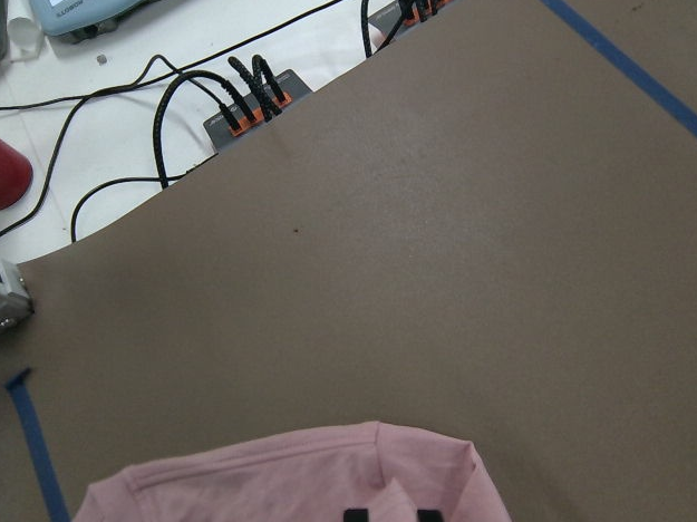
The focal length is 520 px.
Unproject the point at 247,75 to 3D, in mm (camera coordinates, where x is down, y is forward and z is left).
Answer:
(-136, 378, 74)

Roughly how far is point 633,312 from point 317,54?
0.35 meters

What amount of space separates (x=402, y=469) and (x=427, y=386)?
0.134ft

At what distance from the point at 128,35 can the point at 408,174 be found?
0.40m

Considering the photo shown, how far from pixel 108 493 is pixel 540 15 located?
0.37m

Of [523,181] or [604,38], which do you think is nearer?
[523,181]

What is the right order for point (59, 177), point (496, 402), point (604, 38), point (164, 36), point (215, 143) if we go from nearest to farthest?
point (496, 402) < point (604, 38) < point (215, 143) < point (59, 177) < point (164, 36)

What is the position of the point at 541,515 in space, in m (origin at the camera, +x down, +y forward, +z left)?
(0.113, 0.228, -0.086)

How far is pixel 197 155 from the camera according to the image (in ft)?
1.51

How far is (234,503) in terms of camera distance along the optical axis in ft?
0.83

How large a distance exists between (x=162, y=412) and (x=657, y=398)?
246 mm

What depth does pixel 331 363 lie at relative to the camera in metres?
0.27

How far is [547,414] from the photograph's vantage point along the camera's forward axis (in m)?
0.24

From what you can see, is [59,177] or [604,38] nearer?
[604,38]

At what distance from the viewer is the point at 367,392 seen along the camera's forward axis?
0.26m

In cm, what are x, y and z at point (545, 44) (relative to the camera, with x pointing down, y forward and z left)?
(-13.3, 31.7, -12.1)

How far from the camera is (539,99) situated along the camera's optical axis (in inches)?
11.97

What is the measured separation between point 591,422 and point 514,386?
37mm

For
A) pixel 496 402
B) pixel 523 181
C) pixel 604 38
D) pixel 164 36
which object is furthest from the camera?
pixel 164 36

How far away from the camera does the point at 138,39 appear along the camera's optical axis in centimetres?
53.3

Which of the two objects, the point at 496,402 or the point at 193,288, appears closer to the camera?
the point at 496,402

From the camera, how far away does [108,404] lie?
0.934ft

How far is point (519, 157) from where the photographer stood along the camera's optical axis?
0.960 ft
